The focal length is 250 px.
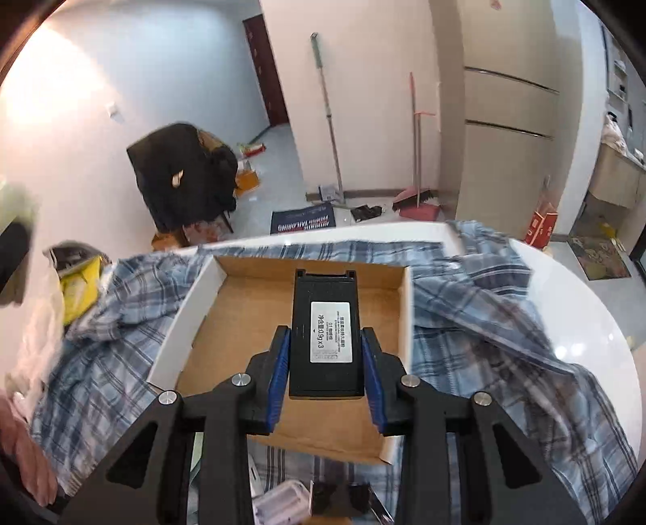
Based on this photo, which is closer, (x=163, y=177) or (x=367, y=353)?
(x=367, y=353)

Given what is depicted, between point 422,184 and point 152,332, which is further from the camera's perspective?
point 422,184

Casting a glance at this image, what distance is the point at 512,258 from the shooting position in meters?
0.229

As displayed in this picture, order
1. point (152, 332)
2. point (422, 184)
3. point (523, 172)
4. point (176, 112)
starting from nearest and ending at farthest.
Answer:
1. point (152, 332)
2. point (523, 172)
3. point (422, 184)
4. point (176, 112)

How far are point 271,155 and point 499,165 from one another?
99.55 inches

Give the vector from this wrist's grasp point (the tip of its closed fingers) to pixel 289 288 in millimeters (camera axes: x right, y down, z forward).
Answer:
(-40, -14, 168)

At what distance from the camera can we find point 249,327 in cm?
27.1

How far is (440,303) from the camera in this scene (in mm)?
230

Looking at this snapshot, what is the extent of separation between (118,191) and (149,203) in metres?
0.497

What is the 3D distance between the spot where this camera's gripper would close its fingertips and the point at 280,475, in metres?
0.154

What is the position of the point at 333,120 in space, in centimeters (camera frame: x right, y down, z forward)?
(7.2, -92.0, 132.8)

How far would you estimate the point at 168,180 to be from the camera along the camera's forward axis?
3.907ft

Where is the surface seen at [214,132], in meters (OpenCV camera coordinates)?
(-1.278, -1.634, 2.430)

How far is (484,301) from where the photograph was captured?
8.26 inches

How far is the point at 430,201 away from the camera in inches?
59.47

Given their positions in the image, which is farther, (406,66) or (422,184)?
(422,184)

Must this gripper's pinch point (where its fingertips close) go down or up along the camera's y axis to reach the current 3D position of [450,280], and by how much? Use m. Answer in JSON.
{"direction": "up", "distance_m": 0.026}

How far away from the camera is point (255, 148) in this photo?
9.502 ft

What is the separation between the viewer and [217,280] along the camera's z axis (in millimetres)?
306

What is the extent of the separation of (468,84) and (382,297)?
1.038 m

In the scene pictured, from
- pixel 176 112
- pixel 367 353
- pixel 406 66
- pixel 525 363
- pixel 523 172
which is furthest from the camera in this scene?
pixel 176 112

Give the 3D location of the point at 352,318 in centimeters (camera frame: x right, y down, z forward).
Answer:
(1.4, 2.3, 11.5)

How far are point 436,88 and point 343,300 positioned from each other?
1546mm

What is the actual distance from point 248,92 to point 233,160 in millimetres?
2814

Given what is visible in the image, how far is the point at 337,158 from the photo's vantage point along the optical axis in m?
1.521

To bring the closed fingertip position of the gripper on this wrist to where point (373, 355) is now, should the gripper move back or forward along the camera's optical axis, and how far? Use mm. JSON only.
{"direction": "back", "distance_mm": 36}

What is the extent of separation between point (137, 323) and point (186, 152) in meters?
1.207
